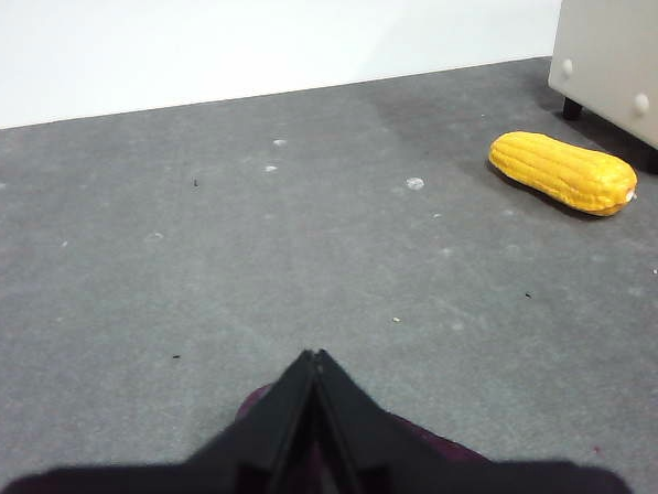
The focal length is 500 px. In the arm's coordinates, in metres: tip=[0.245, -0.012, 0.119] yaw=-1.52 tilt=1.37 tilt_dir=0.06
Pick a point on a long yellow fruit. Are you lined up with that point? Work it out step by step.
Long yellow fruit: pixel (590, 181)
Spot straight below the gripper: below the image
Gap right in the image ≈ 0.195 m
Gap up in the image ≈ 0.248 m
Image right, in the arm's axes = (cos(yaw), sin(yaw)) = (cos(-1.52), sin(-1.52)) = (0.051, -0.999)
Image up, in the arm's axes = (-sin(yaw), cos(yaw)) = (0.999, 0.051)
Move = gap right × image right + gap up × image up = 0.195 × (0.051, -0.999) + 0.248 × (0.999, 0.051) = (0.258, -0.182) m
New position = tip + move = (0.245, -0.012) + (0.258, -0.182) = (0.503, -0.194) m
Distance to move = √(0.258² + (-0.182)²) = 0.316 m
Lined up (within 0.02 m)? 0.316 ≥ 0.02, so no
